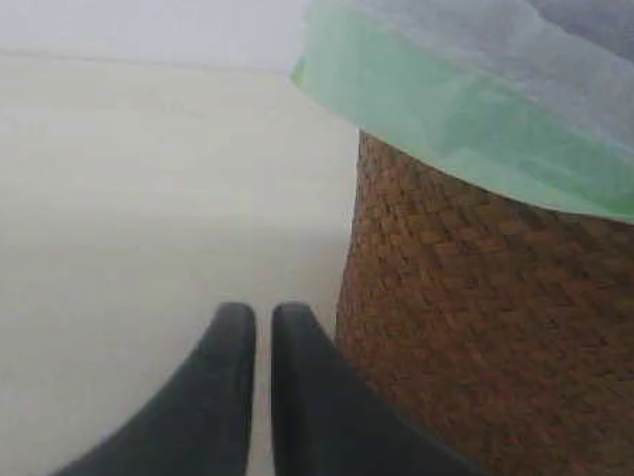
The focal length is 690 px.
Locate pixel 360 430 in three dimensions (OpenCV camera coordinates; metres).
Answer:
(0.005, 0.021, 0.079)

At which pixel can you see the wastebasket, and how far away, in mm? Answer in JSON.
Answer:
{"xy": [530, 335], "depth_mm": 253}

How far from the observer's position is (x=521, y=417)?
27.7 centimetres

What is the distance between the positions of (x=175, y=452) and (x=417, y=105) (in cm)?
16.1

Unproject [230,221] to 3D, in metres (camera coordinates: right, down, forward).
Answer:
(-0.058, -0.011, 0.464)

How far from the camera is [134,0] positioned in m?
0.607

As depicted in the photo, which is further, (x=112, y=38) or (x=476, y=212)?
(x=112, y=38)

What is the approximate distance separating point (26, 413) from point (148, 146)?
0.833 ft

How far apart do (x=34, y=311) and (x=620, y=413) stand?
0.943 ft

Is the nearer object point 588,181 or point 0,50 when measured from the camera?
point 588,181

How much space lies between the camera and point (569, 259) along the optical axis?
8.97 inches

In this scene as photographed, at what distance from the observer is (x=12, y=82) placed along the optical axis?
0.586 m

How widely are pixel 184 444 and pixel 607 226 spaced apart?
0.177 meters

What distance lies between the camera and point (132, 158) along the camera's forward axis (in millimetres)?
511

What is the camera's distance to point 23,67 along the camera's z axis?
61.4cm

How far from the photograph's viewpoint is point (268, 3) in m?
0.618

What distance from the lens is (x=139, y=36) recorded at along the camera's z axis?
627 millimetres

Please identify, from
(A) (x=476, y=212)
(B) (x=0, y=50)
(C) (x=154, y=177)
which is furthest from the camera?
(B) (x=0, y=50)
